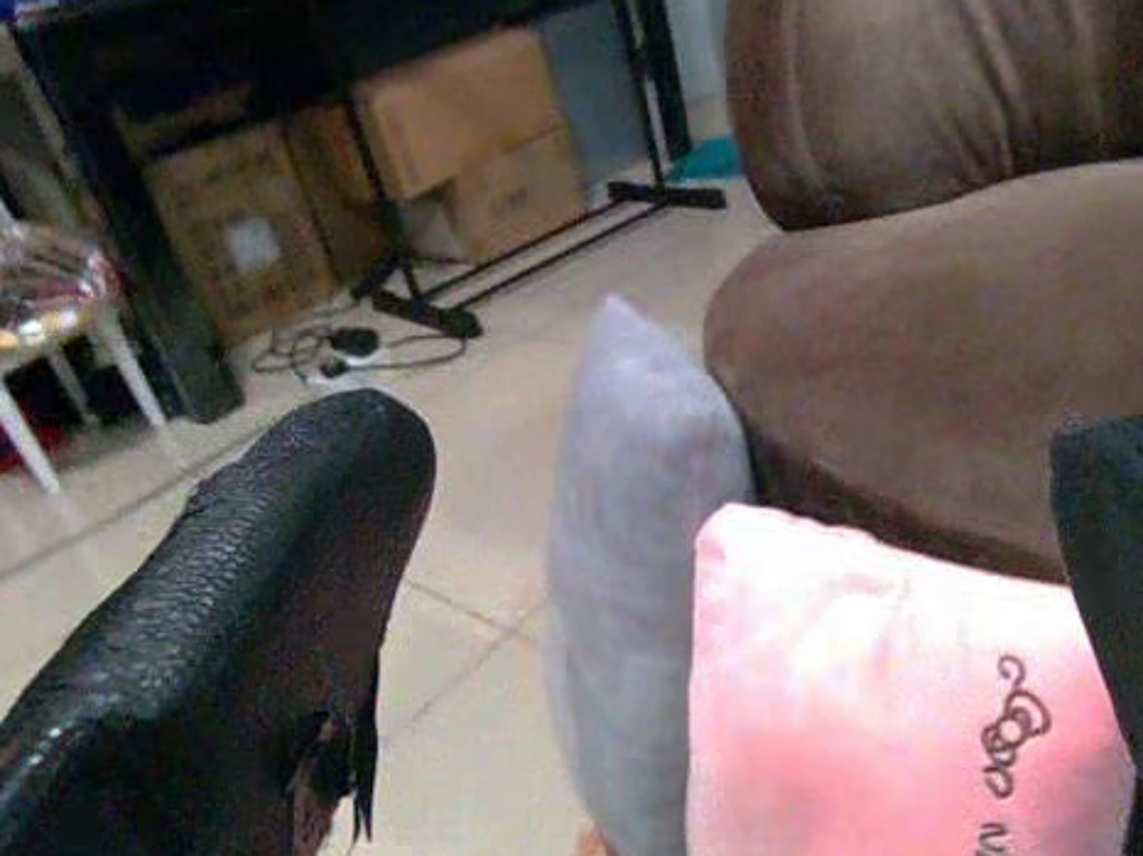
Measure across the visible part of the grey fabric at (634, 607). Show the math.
True size ≈ 37.5 cm
Endpoints: (598, 826), (678, 344)
Apparent size = √((678 - 598)² + (826 - 344)²) = 489 px
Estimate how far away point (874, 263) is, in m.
0.701
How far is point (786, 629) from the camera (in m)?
0.532
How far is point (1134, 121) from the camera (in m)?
0.853
